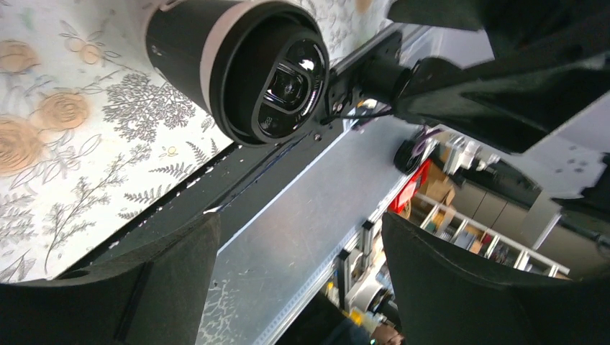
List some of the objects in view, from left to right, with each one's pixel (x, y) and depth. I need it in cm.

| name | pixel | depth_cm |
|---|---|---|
| black security camera | [260, 68] | 16.1 |
| cardboard box | [439, 191] | 409.5 |

